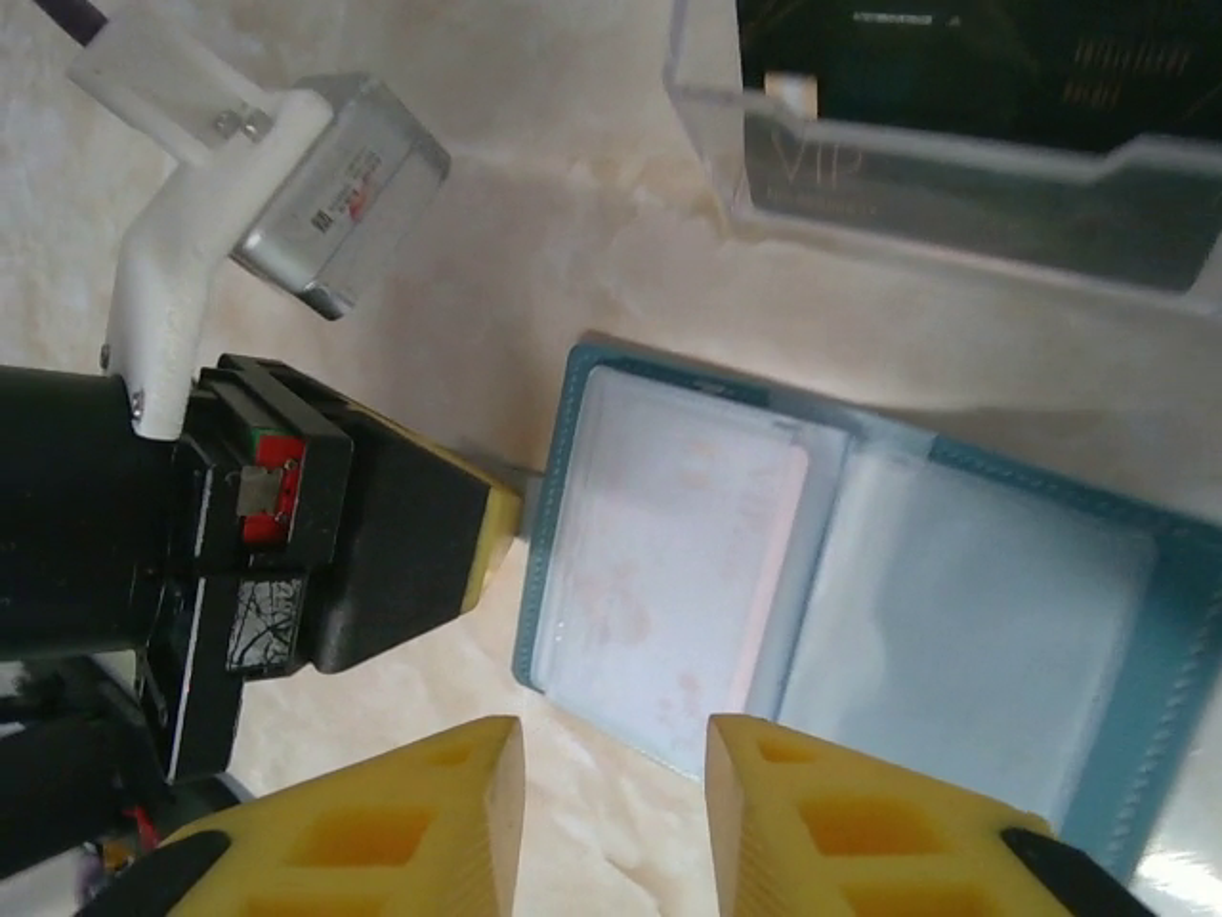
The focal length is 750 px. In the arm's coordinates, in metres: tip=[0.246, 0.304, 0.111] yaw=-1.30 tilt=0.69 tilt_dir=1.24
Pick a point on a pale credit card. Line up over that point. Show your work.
Pale credit card: at (669, 556)
Spot straight below the gripper: (838, 596)
Offset right in the image: about -0.042 m
Offset up in the image: about 0.004 m
Image right, in the arm's axes = (cos(yaw), sin(yaw)) = (cos(-1.30), sin(-1.30)) = (0.267, -0.964)
Image up, in the arm's axes = (-sin(yaw), cos(yaw)) = (0.964, 0.267)
Move = offset right * image right + offset up * image up = -0.042 * (0.267, -0.964) + 0.004 * (0.964, 0.267) = (-0.007, 0.042) m
Goal = tip + move = (0.246, 0.304) + (-0.007, 0.042) = (0.239, 0.346) m
Distance to move = sqrt((-0.007)^2 + 0.042^2) = 0.043 m
Lined up before the move (within 0.02 m)? 0.043 >= 0.02, so no
